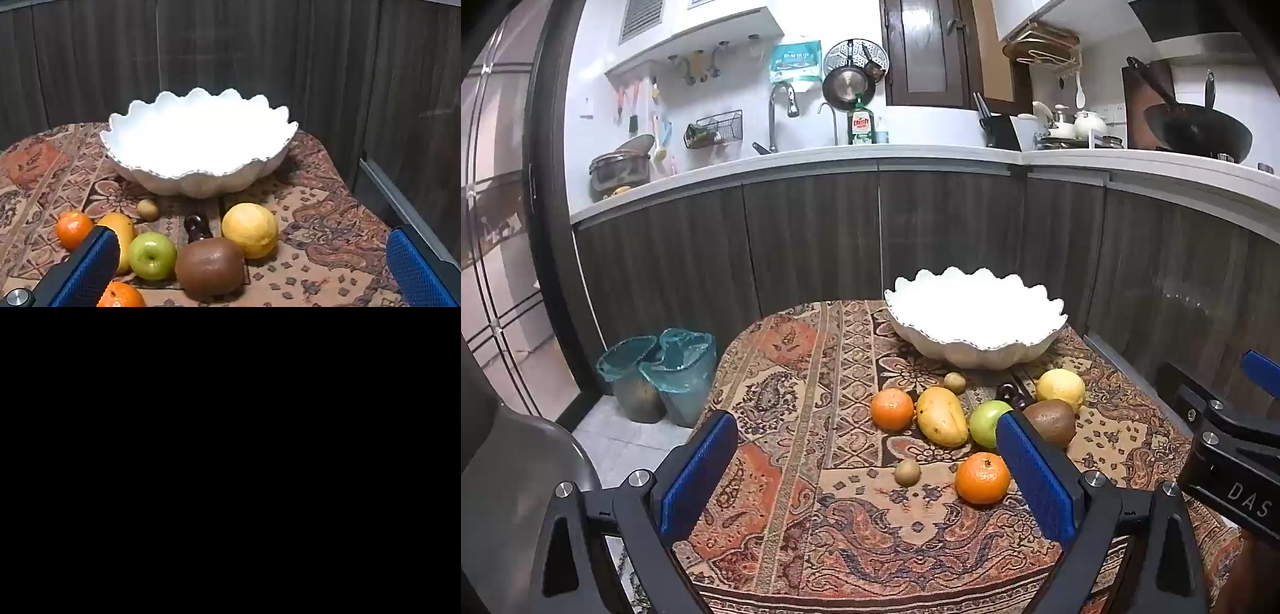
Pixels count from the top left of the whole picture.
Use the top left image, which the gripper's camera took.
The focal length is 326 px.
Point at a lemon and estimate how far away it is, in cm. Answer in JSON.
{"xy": [250, 230], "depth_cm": 29.6}
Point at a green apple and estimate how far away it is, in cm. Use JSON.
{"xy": [153, 256], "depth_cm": 27.3}
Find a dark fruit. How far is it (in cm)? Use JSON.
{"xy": [198, 227], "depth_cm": 33.2}
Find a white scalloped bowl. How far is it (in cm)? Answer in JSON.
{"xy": [198, 139], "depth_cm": 54.6}
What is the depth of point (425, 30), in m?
0.402
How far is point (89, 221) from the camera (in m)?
0.319
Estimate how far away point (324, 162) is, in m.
0.499
